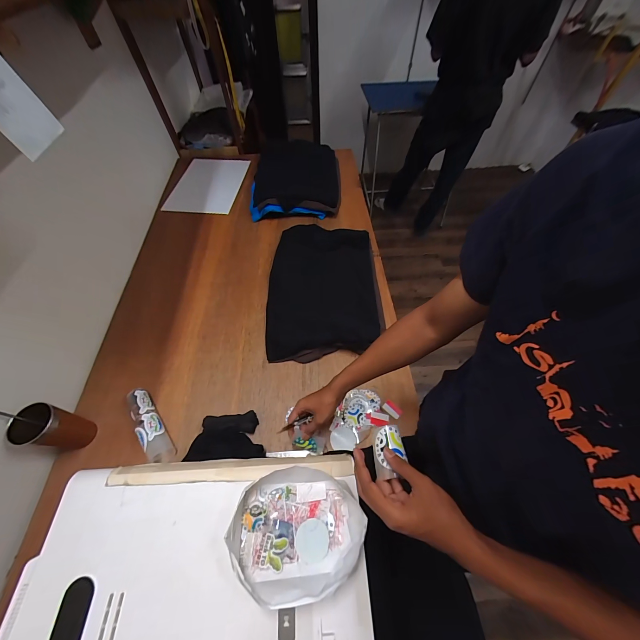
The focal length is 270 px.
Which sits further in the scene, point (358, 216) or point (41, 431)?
point (358, 216)

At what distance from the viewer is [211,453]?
0.611 metres

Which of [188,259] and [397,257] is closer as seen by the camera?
[188,259]

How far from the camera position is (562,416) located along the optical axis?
251mm

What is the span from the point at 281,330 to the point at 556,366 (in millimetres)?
633

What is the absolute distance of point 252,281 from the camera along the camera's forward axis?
92.8cm

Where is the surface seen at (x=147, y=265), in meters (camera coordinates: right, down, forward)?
(-0.630, -0.201, 0.985)

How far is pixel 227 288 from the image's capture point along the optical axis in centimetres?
92.5

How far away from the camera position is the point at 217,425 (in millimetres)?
642

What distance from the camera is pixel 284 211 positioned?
1084mm

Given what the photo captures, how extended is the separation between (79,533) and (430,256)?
2255 mm

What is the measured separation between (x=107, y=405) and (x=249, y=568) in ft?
1.942

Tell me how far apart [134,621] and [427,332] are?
607mm

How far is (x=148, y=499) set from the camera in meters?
0.454

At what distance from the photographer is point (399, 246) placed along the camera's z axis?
7.080ft

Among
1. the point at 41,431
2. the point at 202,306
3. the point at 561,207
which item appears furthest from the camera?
the point at 202,306

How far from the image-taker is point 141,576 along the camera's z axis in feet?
1.330

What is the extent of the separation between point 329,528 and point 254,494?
134mm

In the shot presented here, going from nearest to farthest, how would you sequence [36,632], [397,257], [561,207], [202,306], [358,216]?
[561,207] → [36,632] → [202,306] → [358,216] → [397,257]

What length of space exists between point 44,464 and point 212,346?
44.4cm

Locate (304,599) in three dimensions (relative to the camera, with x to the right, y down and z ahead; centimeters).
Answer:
(-2.1, 37.2, 35.8)

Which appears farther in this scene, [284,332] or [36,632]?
[284,332]

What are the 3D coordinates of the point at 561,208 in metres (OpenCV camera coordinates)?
(0.203, -0.093, 0.225)
